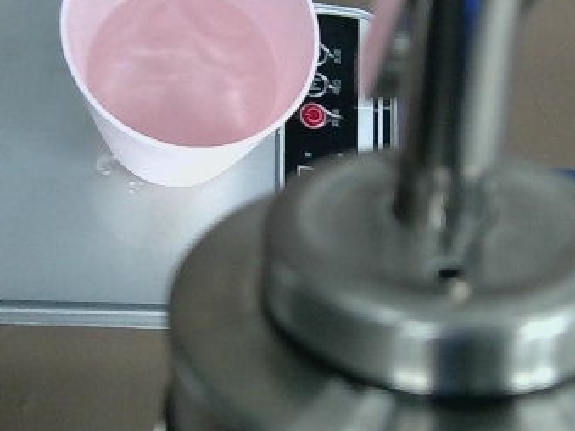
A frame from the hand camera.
The spot at (477, 160) closer than the spot at (36, 202)? Yes or no? Answer: yes
Let me know the depth of the spot at (450, 158). Answer in centimeters. No need to be exact. Answer: ~13 centimeters
Estimate the real-world distance between the spot at (36, 202) and the spot at (187, 306). Answer in centimeters. No need to be exact. Answer: ~18 centimeters
Camera-to-spot at (484, 416) range (centimeters)? No need to be exact. Answer: ~11 centimeters
The spot at (460, 226) vs the spot at (148, 24), which is nearer the lens? Answer: the spot at (460, 226)
Can you measure the spot at (477, 160) to the spot at (484, 416) (centimeters)? No need to be exact. Answer: ~4 centimeters
